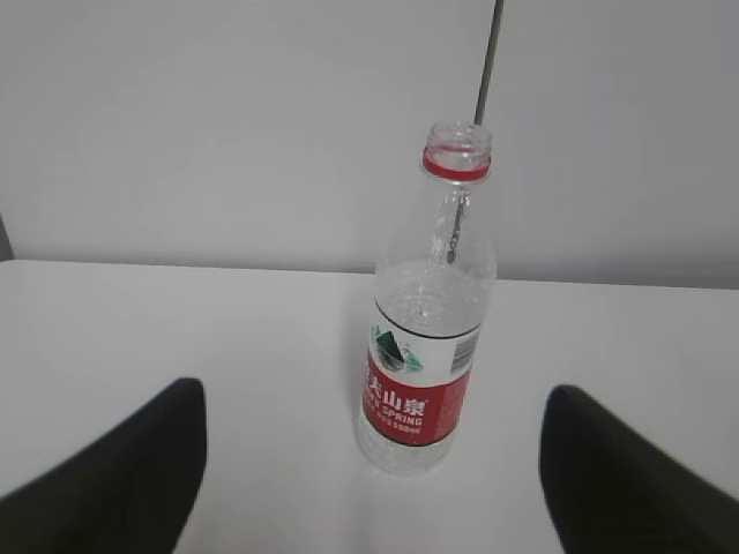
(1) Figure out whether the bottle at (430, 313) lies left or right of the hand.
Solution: Right.
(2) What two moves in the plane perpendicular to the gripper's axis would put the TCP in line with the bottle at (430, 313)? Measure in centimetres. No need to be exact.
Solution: Right: 3 cm, down: 6 cm.
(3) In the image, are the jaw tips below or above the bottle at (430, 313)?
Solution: Below.
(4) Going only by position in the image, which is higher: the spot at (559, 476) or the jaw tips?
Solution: The jaw tips.
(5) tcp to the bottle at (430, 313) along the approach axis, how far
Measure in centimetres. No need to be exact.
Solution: Around 16 cm.
